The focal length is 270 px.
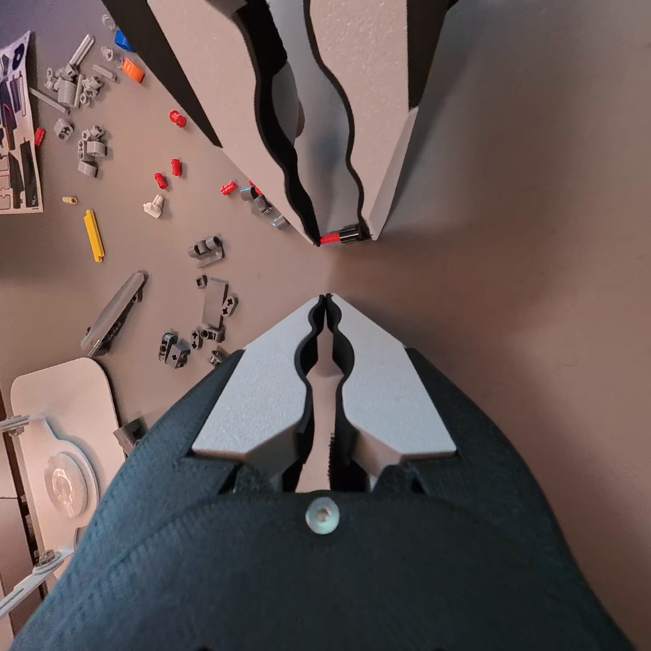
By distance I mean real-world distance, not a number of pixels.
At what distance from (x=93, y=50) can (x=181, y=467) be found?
0.330 metres

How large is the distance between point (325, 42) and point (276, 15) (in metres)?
0.136

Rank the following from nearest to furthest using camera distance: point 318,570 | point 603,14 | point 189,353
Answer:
point 318,570, point 603,14, point 189,353

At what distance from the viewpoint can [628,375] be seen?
11.8cm

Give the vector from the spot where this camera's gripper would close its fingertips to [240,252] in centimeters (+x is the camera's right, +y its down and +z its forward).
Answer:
(-5.7, -3.4, 3.2)

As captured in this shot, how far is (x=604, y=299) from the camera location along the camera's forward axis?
0.390ft

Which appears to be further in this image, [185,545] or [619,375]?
[619,375]

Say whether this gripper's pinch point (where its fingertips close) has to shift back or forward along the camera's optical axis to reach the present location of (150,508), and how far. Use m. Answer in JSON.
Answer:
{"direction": "back", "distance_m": 0.098}

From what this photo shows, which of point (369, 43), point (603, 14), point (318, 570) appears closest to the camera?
point (318, 570)

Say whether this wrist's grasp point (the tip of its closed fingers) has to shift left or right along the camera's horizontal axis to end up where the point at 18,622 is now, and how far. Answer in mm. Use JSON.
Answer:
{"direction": "left", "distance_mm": 386}

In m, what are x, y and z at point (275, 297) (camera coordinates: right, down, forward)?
(-0.033, -0.018, 0.177)

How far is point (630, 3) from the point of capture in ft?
0.355

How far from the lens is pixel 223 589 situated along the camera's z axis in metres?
0.041

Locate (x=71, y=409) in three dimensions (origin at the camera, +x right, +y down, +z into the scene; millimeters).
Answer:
(-242, 80, 260)

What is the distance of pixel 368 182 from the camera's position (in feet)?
0.361

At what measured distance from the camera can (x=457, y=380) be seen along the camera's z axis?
5.61 inches

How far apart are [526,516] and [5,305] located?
45.5 cm

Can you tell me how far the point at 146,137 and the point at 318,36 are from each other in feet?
0.631

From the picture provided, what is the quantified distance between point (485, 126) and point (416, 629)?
175 millimetres

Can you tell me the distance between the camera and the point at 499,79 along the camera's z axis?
125 millimetres

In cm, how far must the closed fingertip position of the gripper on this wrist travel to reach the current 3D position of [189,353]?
12.2

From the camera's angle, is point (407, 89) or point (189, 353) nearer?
point (407, 89)

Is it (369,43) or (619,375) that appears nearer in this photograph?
(369,43)

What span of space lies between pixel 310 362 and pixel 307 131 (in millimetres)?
139

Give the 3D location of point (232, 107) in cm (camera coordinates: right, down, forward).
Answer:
(-3.2, -7.6, 9.5)

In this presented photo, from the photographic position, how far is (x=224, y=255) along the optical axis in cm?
18.8

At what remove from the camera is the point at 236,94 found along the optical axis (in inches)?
3.61
